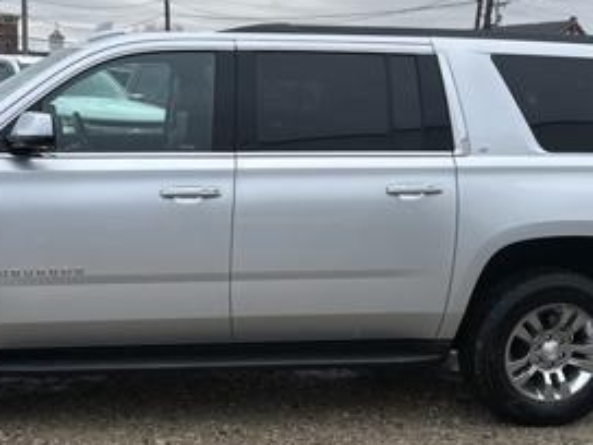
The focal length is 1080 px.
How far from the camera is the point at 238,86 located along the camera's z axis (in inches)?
200

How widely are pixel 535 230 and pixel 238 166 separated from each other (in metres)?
1.45

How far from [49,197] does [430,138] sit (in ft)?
5.98

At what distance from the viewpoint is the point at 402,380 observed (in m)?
6.24

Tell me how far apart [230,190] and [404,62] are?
3.60 feet

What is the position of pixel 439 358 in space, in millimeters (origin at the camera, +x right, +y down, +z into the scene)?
(704, 677, 5377)

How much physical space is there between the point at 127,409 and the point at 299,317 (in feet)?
3.46

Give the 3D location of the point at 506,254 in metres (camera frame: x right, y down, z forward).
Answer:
(1.02, 0.16, 5.35)

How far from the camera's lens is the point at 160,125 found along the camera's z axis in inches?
196

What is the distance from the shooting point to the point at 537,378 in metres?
5.45

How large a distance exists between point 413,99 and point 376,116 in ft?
0.69

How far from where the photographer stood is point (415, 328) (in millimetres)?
5288

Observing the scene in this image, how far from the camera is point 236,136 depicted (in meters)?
5.02

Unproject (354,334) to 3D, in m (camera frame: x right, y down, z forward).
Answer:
(0.28, 0.54, 5.24)

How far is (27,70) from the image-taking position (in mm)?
5246

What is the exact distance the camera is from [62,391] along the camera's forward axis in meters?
5.67

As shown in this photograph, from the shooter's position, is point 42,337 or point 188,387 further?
point 188,387

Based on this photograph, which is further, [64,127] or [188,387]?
[188,387]

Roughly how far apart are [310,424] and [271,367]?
0.46 metres

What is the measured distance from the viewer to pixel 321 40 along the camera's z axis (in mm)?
5235
